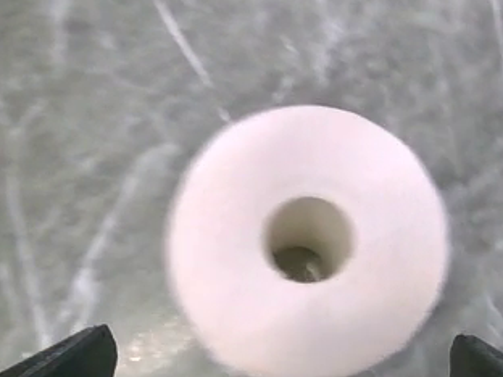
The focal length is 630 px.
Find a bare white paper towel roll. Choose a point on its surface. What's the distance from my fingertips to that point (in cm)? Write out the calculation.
Where the fingertips would meet: pixel (279, 346), depth ≈ 14.9 cm
Bare white paper towel roll: pixel (318, 182), depth ≈ 25.1 cm
Forward = object depth - fingertip depth = 25.1 - 14.9 = 10.2 cm
Right of the fingertips ≈ 1.2 cm
Down from the fingertips ≈ -5.3 cm
Distance = sqrt(forward^2 + right^2 + down^2) = sqrt(10.2^2 + 1.2^2 + (-5.3)^2) = 11.6 cm
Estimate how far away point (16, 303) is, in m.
0.337
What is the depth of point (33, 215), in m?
0.345
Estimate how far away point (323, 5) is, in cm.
37.5
